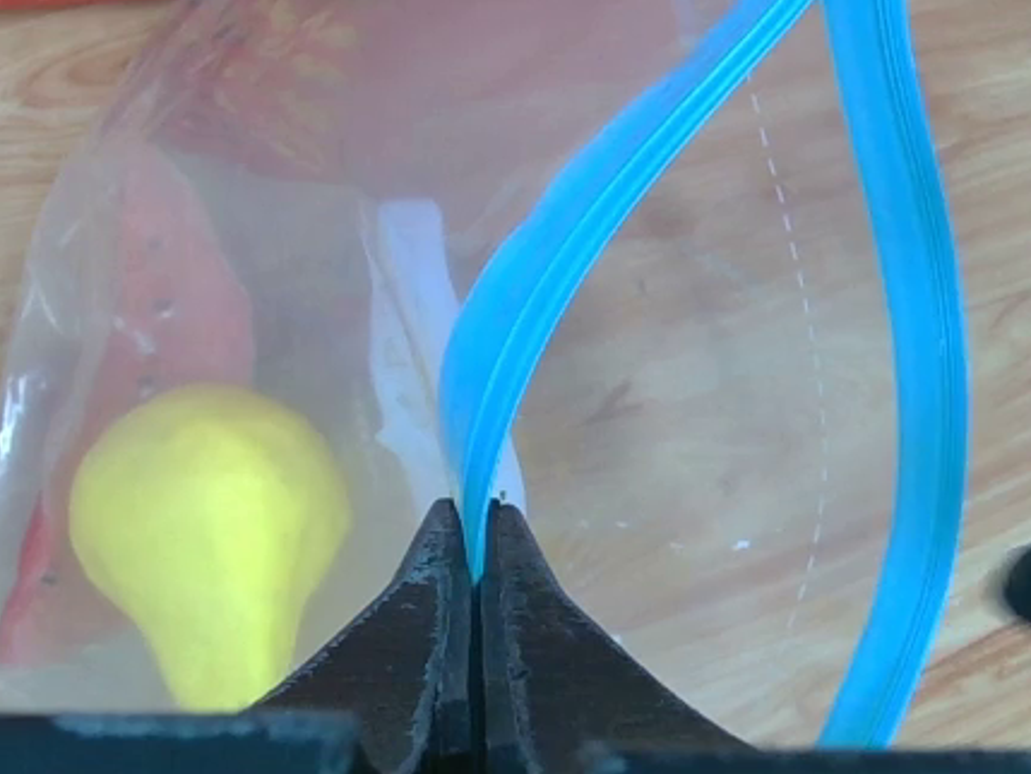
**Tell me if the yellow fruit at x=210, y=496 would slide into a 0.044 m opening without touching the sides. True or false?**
false

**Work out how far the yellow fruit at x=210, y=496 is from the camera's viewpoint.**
around 258 mm

